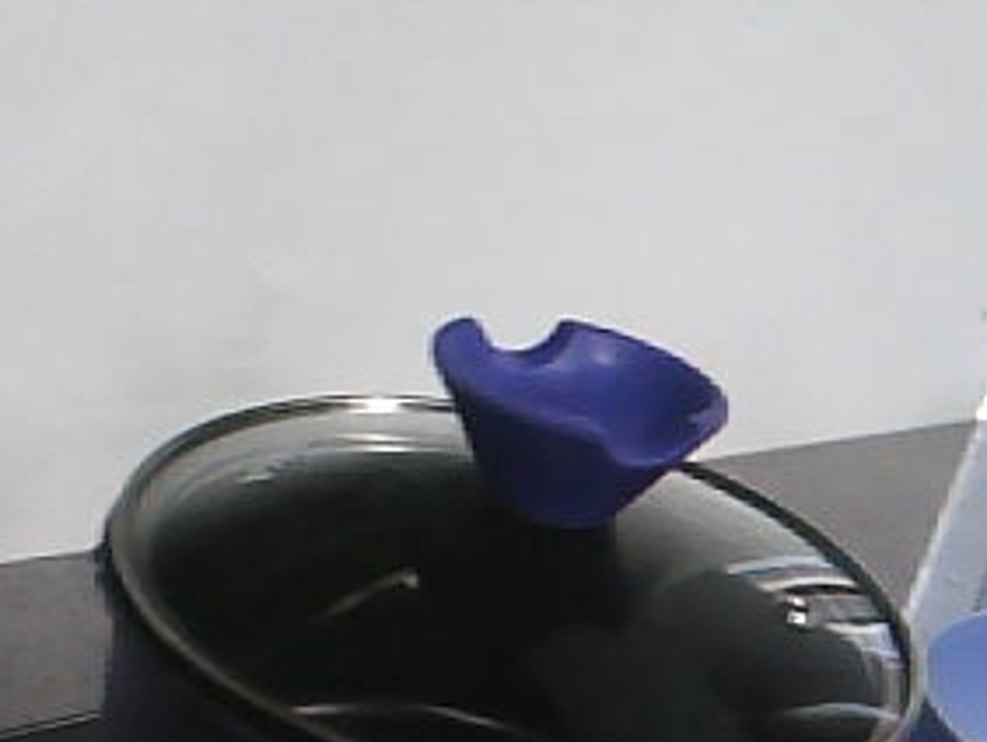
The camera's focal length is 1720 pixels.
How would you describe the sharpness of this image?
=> Somewhat soft and blurry.
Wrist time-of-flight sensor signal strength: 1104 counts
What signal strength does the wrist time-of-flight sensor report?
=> 1104 counts
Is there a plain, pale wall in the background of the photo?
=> Yes, there is.
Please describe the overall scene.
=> A dark pot with a rimmed glass lid stands on a dark grey surface in front of a pale wall. A blue-purple, cup-shaped knob rises from the lid, and reflections are visible on the glass. Part of a light blue object appears at the right edge.
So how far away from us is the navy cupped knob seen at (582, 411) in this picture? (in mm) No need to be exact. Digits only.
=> 346
